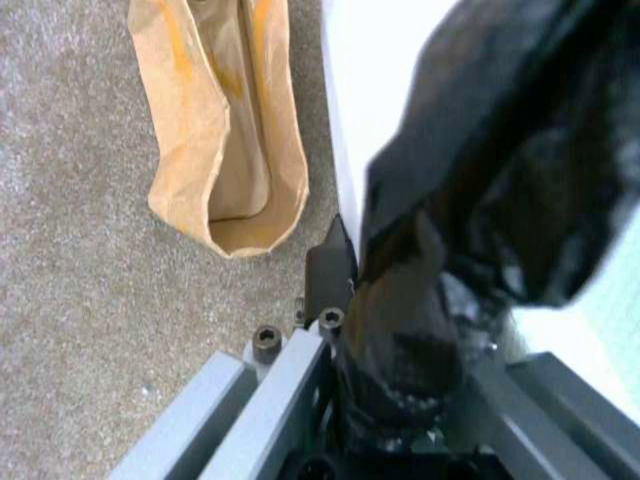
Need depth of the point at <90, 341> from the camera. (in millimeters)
Close to 234 mm.
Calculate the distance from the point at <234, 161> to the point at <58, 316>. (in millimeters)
Approximately 150 mm.
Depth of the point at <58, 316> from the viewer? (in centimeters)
I'd say 22.8 cm.
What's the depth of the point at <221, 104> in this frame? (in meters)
I'd estimate 0.216 m.
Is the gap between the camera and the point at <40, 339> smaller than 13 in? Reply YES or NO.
YES
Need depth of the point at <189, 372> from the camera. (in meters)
Maybe 0.256 m.
